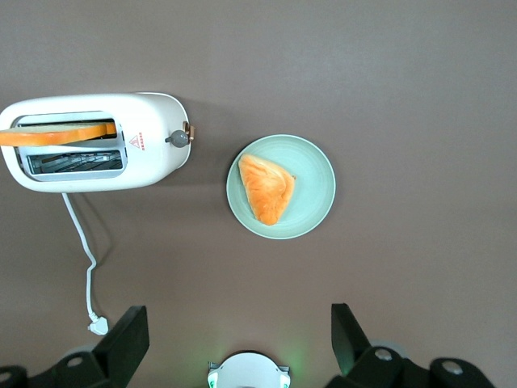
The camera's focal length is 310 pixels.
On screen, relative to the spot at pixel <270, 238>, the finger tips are lower.
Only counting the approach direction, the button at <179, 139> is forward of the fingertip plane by 290 mm.
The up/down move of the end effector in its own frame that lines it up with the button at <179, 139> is 94 mm up.
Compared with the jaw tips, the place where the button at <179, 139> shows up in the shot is higher.
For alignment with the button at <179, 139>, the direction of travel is left.
